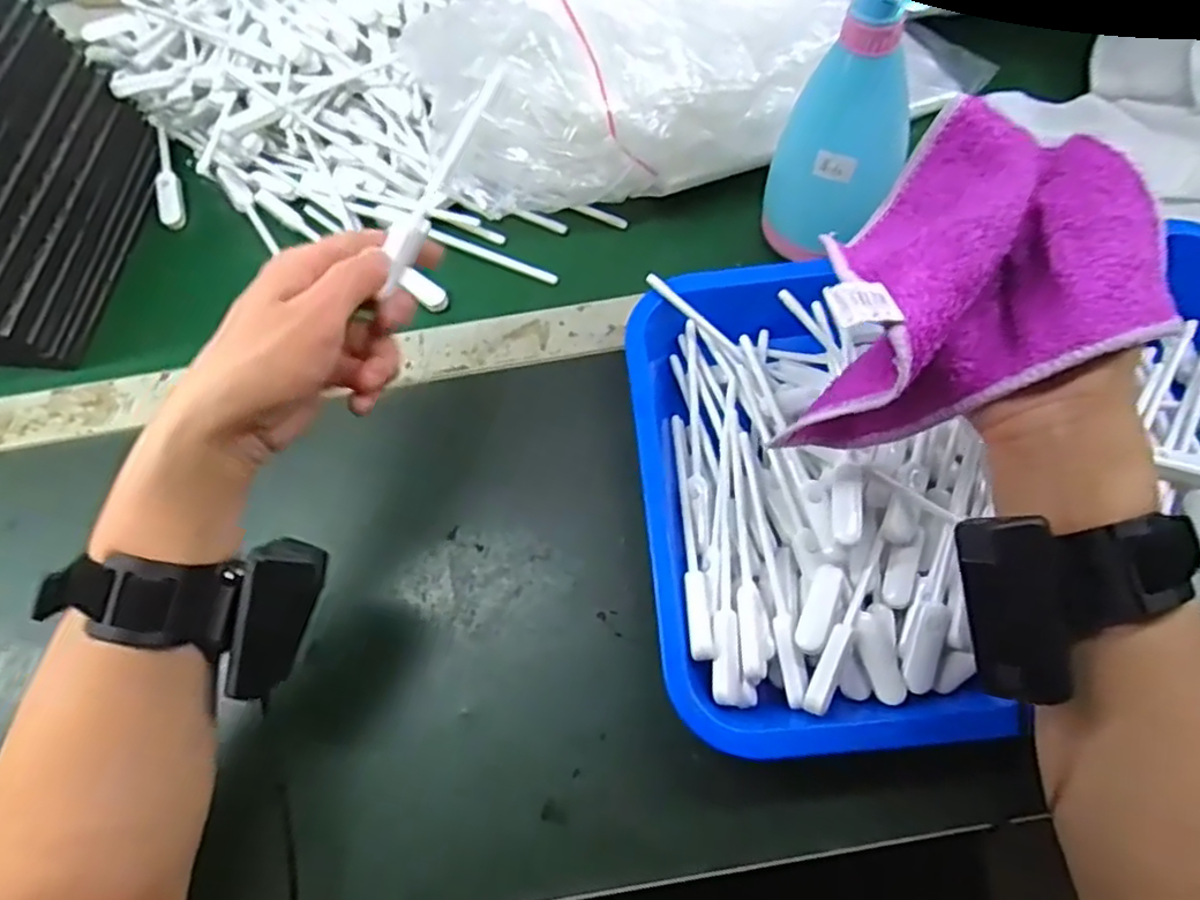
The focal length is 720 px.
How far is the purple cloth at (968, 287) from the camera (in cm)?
30.9
